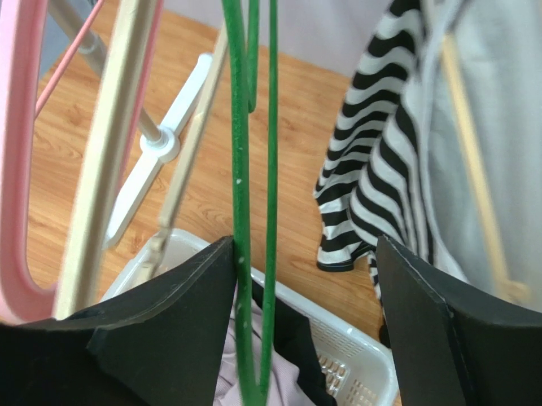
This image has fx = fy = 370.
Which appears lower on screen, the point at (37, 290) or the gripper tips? The point at (37, 290) is lower in the 2D image.
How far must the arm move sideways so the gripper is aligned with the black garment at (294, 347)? I'd say 1.6 centimeters to the left.
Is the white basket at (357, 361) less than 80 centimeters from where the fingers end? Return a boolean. True
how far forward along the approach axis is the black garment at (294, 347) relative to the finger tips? 5.6 centimeters in the pointing direction.
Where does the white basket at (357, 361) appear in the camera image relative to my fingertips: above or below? The white basket at (357, 361) appears below the fingertips in the camera image.
